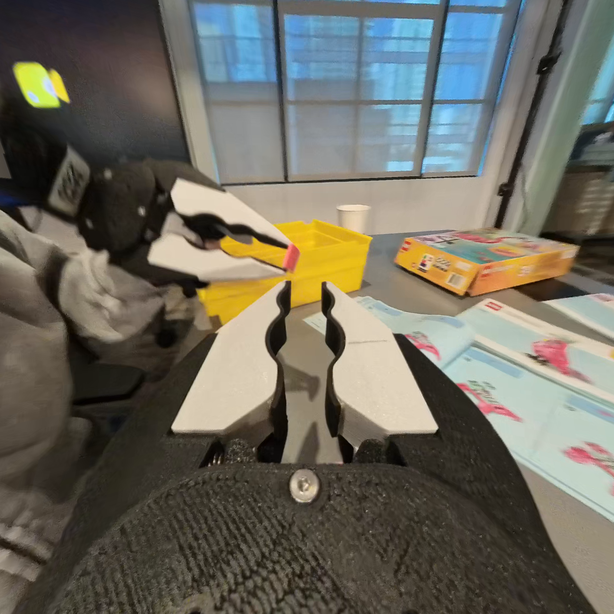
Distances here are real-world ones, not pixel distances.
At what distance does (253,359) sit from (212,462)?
3.1 centimetres

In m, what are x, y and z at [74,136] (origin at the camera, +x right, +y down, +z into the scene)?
(-1.058, -0.777, 1.173)

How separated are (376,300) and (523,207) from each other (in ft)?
10.941

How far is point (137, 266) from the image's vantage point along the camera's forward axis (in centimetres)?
19.2

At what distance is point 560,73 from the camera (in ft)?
7.547

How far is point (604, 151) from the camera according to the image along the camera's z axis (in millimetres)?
2457

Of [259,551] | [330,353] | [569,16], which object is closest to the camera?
[259,551]

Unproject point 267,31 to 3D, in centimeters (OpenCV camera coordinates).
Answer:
(-34.4, -239.9, 224.6)

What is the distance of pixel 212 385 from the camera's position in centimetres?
7.6

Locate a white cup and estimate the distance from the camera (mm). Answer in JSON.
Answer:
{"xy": [353, 216], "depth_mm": 674}

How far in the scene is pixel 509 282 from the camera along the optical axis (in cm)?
47.3

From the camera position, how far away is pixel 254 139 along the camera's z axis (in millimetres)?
2585

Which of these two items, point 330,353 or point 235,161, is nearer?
point 330,353

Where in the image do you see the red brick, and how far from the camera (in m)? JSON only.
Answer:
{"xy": [291, 259], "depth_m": 0.184}

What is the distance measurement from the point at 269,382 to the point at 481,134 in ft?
12.840

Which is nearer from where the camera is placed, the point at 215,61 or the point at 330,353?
the point at 330,353

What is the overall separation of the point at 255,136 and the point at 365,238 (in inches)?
106.99

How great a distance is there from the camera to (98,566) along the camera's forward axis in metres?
0.041

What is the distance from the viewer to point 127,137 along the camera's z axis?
3.964 feet

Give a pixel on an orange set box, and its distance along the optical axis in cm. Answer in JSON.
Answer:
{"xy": [482, 262], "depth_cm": 43.5}
